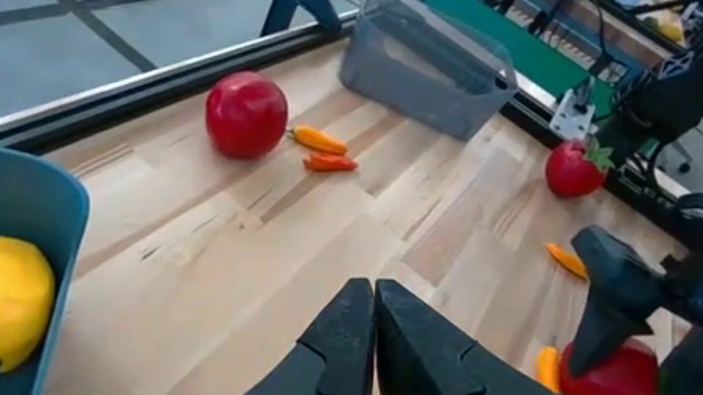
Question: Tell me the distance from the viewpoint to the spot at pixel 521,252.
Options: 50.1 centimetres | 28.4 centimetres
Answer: 50.1 centimetres

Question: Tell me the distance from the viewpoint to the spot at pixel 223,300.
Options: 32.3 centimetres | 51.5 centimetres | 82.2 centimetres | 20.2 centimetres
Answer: 32.3 centimetres

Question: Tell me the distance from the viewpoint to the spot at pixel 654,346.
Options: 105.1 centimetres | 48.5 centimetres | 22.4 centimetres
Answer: 48.5 centimetres

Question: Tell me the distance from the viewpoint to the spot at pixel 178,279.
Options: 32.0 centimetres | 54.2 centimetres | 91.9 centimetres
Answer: 32.0 centimetres

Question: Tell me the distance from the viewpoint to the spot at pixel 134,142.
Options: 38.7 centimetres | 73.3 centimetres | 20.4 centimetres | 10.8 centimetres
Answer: 38.7 centimetres

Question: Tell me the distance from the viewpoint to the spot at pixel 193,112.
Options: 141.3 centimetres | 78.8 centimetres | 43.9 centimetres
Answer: 43.9 centimetres

